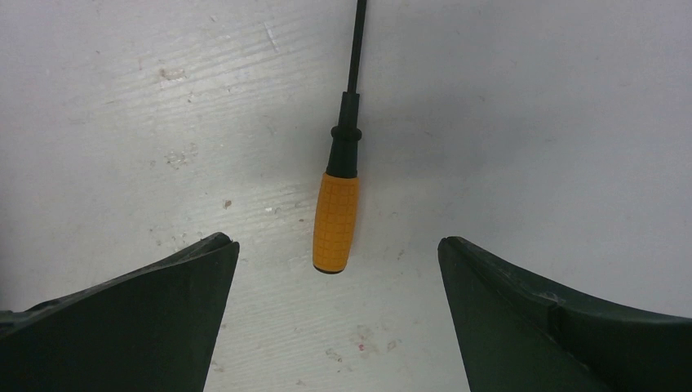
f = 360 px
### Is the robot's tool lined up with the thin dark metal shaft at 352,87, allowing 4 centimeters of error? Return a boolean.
true

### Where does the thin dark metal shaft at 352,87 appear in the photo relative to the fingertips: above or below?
In the photo, the thin dark metal shaft at 352,87 is above the fingertips.

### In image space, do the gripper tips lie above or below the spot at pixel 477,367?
In the shot, the gripper tips are above the spot at pixel 477,367.

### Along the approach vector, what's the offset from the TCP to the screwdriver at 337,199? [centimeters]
About 3.4 centimeters, forward only.

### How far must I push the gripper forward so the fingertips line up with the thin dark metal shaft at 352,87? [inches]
The thin dark metal shaft at 352,87 is 2.9 inches ahead.

